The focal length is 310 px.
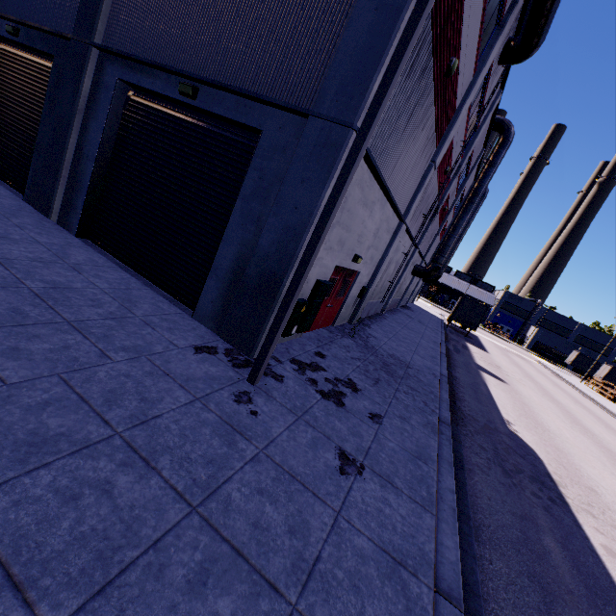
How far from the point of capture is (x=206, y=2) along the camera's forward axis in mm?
6891

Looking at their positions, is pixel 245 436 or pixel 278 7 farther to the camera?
pixel 278 7

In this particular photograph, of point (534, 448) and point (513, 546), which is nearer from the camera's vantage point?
point (513, 546)

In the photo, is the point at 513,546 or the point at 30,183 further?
the point at 30,183

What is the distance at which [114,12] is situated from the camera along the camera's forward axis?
8055mm

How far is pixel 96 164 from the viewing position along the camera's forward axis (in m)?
8.64

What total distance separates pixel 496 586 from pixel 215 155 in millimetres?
9419

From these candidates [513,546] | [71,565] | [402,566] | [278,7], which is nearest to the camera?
[71,565]

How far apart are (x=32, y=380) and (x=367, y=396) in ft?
20.3

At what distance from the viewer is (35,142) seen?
9.70 m

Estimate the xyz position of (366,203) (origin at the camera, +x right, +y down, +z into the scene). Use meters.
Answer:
(1.61, -2.89, 8.52)

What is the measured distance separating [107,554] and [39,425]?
5.18 ft

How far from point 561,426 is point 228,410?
1697cm

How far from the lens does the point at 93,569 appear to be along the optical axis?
2336 mm

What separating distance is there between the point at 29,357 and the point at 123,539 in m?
2.79

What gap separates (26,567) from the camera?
2188 mm

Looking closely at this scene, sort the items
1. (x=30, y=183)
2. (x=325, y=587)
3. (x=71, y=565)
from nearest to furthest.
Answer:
(x=71, y=565)
(x=325, y=587)
(x=30, y=183)

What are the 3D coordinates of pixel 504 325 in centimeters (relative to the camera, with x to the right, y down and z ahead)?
(4753, 430, 7438)

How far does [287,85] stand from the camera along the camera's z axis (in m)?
6.20

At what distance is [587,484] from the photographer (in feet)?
30.1

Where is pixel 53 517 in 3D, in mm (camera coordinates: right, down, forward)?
(-2087, 1716, 2525)

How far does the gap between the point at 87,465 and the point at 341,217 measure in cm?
656

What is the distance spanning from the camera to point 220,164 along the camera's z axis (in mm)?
7336
